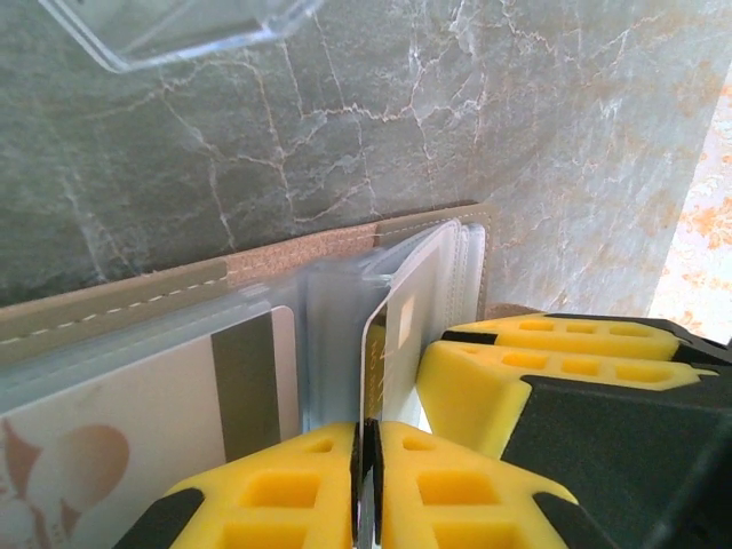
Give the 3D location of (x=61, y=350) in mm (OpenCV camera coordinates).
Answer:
(-42, 10, 62)

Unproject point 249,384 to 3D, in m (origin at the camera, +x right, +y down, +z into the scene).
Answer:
(-0.020, 0.020, 0.082)

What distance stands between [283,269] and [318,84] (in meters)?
0.037

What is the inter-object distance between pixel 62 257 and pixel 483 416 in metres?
0.085

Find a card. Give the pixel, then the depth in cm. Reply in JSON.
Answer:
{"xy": [395, 332], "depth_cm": 9.9}

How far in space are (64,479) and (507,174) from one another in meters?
0.145

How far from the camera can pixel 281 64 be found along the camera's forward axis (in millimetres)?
79

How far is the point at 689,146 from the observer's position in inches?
16.08

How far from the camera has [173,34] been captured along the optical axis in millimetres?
64

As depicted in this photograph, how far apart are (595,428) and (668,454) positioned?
0.040 ft

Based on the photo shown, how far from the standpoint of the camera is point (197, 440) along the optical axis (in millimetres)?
75

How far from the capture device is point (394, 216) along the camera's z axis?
115 mm

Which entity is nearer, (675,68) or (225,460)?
(225,460)

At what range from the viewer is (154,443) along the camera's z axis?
69 millimetres

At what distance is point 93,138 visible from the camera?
0.061m

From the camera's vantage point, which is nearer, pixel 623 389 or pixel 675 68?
pixel 623 389

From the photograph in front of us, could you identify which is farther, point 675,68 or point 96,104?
point 675,68

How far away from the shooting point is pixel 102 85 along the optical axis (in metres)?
0.060
